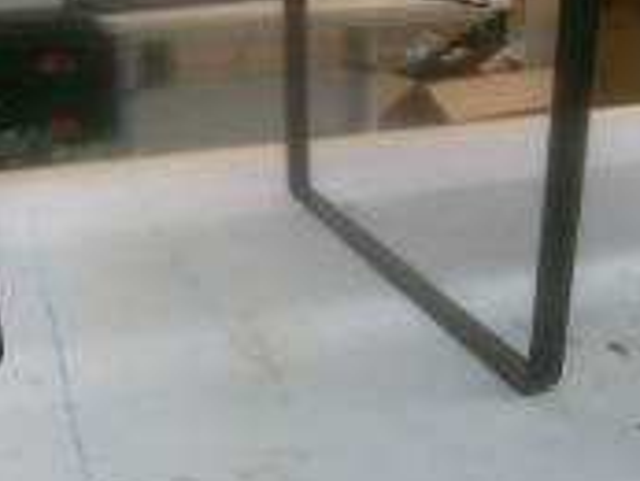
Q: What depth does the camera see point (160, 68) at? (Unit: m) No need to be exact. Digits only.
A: 1.66
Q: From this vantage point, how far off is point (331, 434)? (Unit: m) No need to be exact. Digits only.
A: 0.22
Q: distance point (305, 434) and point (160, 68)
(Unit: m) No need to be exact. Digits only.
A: 1.53
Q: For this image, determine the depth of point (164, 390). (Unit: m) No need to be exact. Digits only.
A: 0.24
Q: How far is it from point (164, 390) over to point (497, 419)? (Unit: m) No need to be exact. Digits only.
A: 0.10
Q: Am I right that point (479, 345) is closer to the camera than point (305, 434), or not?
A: nope
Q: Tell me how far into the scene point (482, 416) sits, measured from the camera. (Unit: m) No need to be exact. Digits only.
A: 0.23
